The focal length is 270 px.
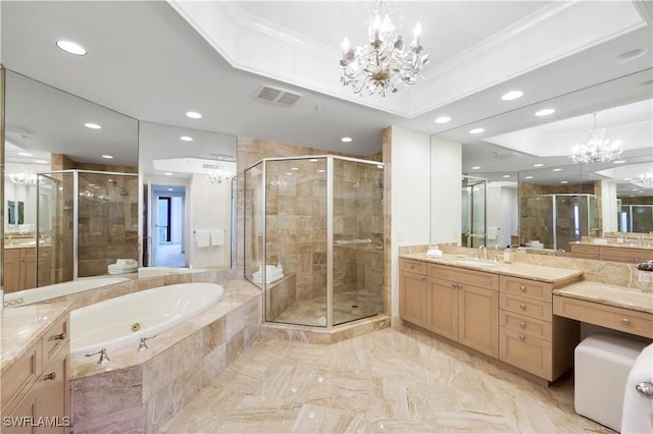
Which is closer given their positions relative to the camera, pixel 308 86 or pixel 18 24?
pixel 18 24

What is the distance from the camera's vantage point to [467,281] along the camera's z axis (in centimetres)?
261

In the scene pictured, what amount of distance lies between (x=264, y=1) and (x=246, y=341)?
293 cm

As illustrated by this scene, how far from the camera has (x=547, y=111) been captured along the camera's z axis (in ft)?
8.30

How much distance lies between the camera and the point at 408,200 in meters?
3.40

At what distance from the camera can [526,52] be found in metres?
1.98

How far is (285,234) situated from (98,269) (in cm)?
209

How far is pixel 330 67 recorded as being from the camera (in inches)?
92.9

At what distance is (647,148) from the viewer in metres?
2.14

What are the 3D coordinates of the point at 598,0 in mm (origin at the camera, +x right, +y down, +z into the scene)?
(1699, -1355, 1661)

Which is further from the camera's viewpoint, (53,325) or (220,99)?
(220,99)

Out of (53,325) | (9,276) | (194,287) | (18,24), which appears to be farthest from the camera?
(194,287)

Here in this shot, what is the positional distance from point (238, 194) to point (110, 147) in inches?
55.9

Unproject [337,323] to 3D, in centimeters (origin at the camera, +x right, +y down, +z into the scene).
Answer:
(12, 123, 306)

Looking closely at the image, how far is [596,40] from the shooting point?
1.67 m

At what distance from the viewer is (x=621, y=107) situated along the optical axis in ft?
7.24

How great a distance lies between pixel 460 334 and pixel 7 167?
13.2 ft

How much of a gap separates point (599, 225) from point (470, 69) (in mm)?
1724

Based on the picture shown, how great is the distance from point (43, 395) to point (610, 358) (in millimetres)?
3083

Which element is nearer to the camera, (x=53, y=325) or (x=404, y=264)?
(x=53, y=325)

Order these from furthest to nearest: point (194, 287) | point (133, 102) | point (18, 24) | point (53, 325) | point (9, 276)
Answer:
point (194, 287), point (133, 102), point (9, 276), point (18, 24), point (53, 325)

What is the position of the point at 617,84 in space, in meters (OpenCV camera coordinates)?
(2.26, -1.03, 2.06)

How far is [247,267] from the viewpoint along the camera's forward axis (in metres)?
3.66
